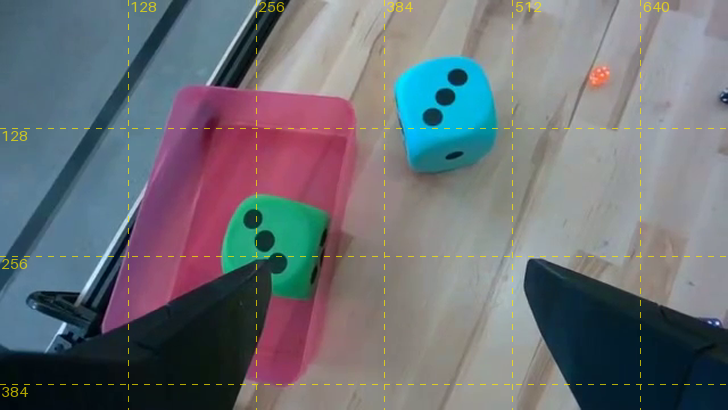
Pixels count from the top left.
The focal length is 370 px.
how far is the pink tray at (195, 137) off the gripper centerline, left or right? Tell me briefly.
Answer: From here, 7.8 inches to the left.
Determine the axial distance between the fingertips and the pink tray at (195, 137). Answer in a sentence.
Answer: The pink tray at (195, 137) is 11.9 inches ahead.
